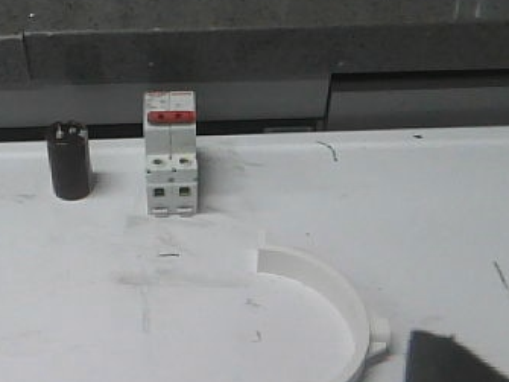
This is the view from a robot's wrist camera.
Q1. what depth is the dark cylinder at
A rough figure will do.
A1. around 51 centimeters

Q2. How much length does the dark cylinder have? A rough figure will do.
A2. around 6 centimeters

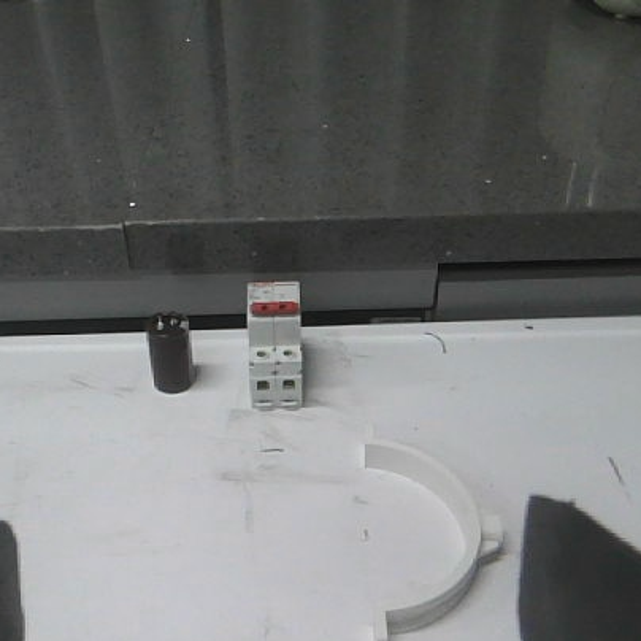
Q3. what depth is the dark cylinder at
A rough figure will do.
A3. around 52 centimeters

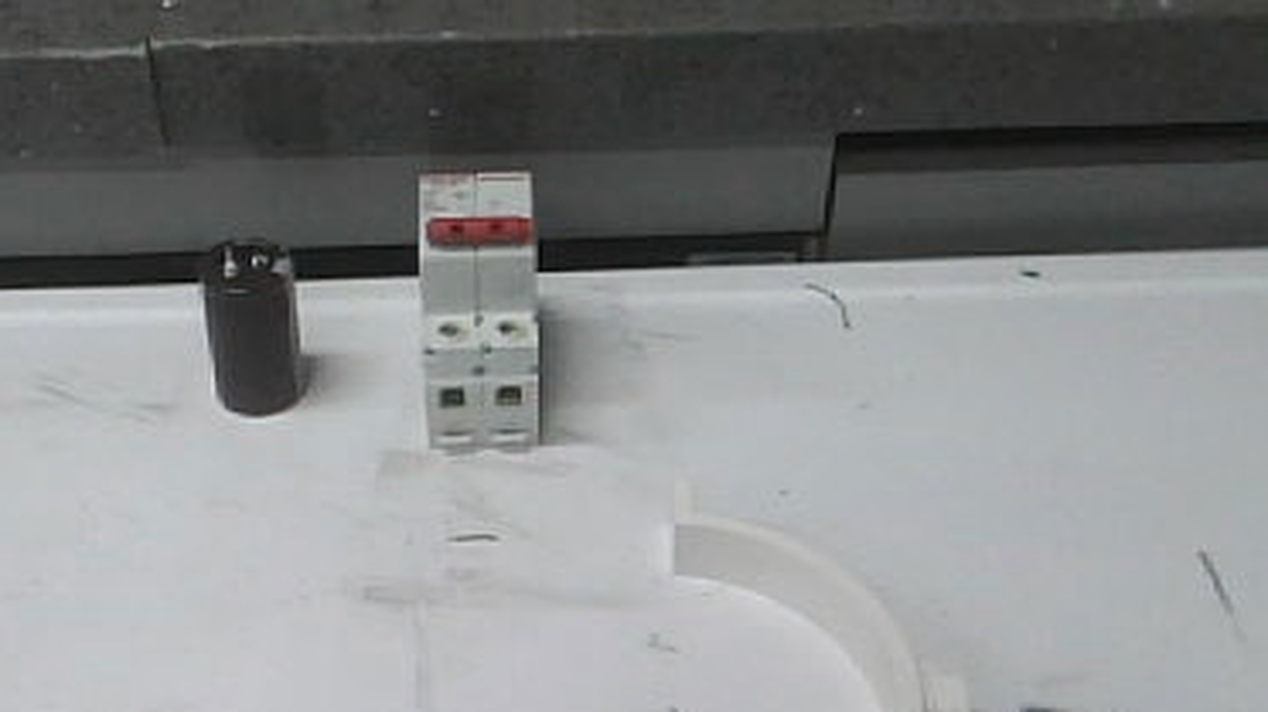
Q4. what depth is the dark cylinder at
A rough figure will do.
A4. around 51 centimeters

